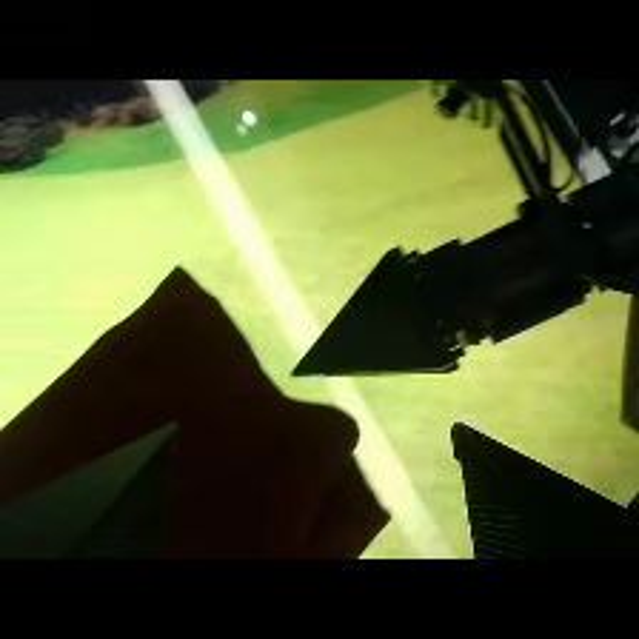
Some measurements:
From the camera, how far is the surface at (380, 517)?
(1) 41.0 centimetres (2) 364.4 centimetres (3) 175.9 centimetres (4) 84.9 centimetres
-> (1) 41.0 centimetres
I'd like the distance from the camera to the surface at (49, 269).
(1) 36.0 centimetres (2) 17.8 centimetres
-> (1) 36.0 centimetres
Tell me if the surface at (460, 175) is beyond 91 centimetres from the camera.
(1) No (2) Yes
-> (1) No
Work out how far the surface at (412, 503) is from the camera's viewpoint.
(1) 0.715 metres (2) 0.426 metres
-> (2) 0.426 metres
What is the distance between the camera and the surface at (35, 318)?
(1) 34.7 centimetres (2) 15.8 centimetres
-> (1) 34.7 centimetres
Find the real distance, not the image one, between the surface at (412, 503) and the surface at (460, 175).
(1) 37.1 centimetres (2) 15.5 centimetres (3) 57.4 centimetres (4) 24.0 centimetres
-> (4) 24.0 centimetres
